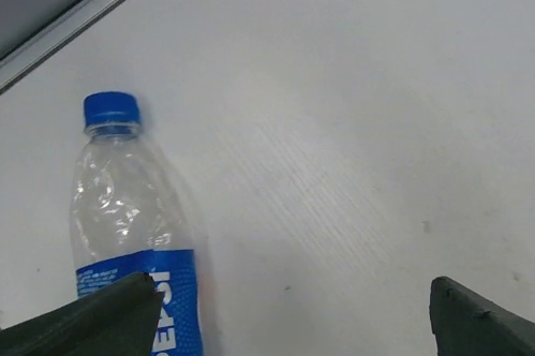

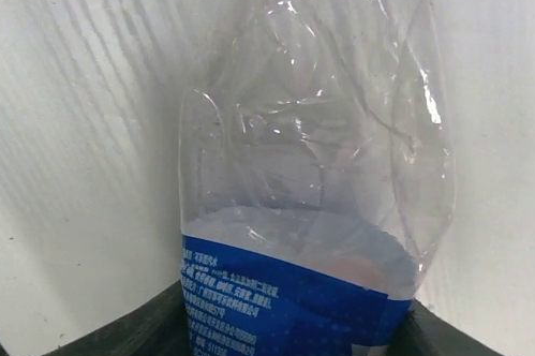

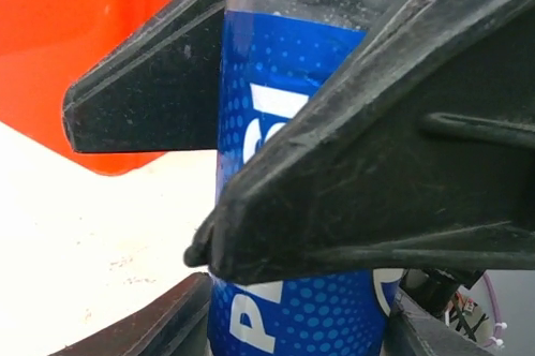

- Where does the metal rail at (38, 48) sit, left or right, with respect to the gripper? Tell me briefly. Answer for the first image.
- Hmm, left.
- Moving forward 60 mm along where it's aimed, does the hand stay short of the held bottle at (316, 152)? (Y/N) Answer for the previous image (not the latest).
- N.
